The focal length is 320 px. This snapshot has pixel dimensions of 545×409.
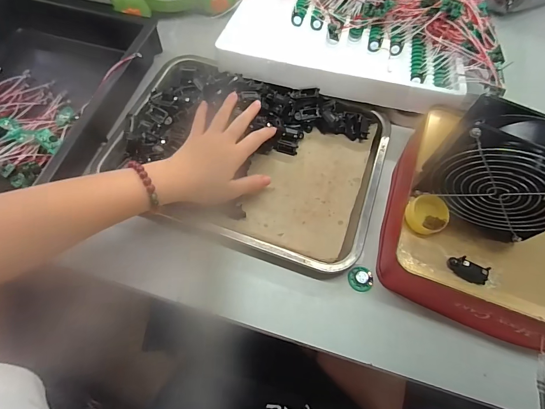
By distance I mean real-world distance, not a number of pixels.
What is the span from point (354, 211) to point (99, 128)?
348mm

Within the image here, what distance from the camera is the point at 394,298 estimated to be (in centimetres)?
37.4

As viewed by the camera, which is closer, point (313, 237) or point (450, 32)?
point (313, 237)

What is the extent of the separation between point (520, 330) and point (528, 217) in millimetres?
122

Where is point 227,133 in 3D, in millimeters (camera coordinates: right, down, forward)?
(-55, -87, 399)

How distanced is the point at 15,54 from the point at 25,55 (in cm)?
1.5

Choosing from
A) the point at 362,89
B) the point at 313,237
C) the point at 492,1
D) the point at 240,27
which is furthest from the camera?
the point at 492,1

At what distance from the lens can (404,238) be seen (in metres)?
0.337

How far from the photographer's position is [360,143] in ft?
1.527

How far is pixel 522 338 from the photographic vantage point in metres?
0.328

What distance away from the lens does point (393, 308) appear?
14.56 inches

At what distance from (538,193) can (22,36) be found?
2.482 feet

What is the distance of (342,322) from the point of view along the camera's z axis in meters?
0.365

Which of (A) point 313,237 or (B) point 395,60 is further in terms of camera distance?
(B) point 395,60

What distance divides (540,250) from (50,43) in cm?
85.1

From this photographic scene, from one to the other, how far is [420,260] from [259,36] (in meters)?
0.398

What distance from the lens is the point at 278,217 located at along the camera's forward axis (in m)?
0.412

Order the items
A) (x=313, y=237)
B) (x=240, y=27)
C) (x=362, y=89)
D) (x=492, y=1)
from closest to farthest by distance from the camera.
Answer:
(x=313, y=237)
(x=362, y=89)
(x=240, y=27)
(x=492, y=1)

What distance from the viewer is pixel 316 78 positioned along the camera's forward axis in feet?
1.487

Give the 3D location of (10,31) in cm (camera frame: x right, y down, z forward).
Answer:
(-43.2, -28.5, 53.6)

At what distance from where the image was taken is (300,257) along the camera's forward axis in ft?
1.216

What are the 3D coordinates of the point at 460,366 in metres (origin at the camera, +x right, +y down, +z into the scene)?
(0.202, 0.174, 0.349)

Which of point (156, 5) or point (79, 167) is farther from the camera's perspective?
point (156, 5)
